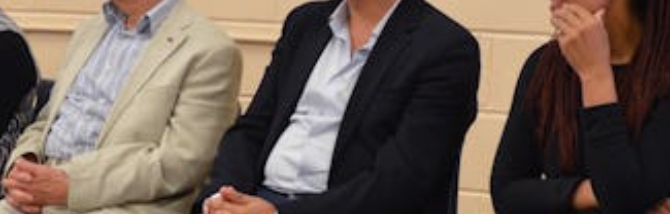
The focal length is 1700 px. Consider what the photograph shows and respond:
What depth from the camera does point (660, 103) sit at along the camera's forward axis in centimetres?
263

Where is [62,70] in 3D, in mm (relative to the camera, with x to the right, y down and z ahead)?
(-563, -75, 3531)

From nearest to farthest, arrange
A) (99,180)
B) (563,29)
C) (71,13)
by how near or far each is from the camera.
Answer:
1. (563,29)
2. (99,180)
3. (71,13)

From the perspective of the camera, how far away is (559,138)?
2737 millimetres

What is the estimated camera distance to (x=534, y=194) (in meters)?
2.71

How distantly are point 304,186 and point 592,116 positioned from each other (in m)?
0.64

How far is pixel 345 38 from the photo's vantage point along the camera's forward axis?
10.2 ft

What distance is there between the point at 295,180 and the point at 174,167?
0.32m

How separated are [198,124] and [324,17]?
0.33 metres

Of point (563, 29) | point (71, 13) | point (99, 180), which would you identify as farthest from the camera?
point (71, 13)

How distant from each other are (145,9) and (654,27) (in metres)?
1.17

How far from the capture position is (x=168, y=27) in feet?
11.1

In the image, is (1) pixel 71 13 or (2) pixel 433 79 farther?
(1) pixel 71 13

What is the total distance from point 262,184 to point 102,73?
1.67 feet

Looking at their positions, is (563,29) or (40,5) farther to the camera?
(40,5)

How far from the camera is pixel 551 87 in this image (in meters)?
2.78

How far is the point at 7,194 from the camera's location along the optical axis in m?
3.39

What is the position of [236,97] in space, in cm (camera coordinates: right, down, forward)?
(-20, -2, 337)

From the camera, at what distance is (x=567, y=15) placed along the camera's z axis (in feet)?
8.81

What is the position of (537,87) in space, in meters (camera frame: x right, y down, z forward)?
(0.33, -0.03, 2.80)

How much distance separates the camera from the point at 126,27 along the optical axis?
3.47 meters

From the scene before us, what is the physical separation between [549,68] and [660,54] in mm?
208

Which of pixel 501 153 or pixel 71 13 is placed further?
pixel 71 13
